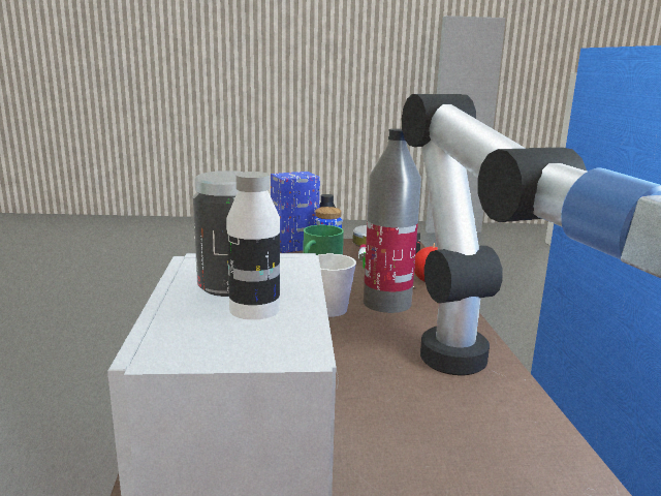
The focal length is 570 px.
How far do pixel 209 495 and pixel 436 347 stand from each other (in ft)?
1.381

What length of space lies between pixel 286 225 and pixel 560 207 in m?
0.804

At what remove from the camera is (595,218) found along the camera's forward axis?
494 millimetres

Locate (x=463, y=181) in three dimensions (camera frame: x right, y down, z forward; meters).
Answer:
(0.185, -0.093, 0.796)

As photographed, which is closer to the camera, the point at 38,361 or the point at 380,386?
the point at 380,386

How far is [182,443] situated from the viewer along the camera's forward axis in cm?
45.8

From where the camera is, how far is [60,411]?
177.5 centimetres

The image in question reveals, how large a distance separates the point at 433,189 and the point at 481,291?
0.157 metres

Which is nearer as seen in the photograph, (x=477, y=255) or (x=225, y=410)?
(x=225, y=410)

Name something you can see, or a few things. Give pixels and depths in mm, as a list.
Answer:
- cup (337, 281): 948 mm
- box (294, 206): 1269 mm
- bottle (391, 228): 951 mm

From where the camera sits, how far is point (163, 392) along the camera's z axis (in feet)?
1.451

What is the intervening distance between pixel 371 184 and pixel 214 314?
18.97 inches

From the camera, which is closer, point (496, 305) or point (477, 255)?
point (477, 255)

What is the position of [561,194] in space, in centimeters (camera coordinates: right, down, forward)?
(21.6, -5.0, 53.3)

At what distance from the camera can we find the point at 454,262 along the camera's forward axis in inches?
30.08

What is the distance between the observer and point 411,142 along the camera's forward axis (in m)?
0.828

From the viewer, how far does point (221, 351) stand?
47.4 cm

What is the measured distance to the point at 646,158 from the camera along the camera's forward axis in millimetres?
1106
